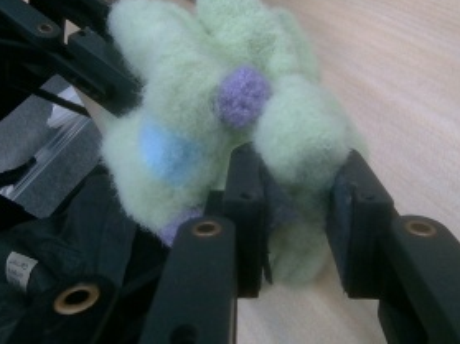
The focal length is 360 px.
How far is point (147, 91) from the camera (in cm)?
9.0
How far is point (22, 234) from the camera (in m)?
0.345
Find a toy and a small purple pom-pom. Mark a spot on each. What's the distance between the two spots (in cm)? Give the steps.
Toy: at (223, 61), depth ≈ 9.5 cm
Small purple pom-pom: at (244, 91), depth ≈ 8.8 cm
Difference in the image plane ≈ 1.1 cm
Depth difference = 9.5 - 8.8 = 0.7 cm
Straight-line distance = sqrt(difference in the image plane^2 + depth difference^2) = sqrt(1.1^2 + 0.7^2) = 1.3 cm
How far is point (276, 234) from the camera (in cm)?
8.9
